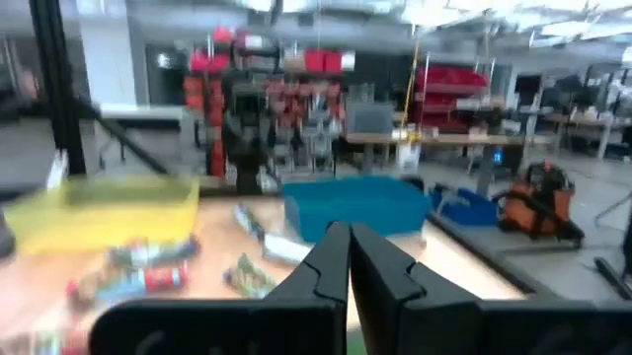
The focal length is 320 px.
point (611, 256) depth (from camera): 216.1 centimeters
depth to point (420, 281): 6.5 centimeters
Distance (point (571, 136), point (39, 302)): 582.6 centimeters
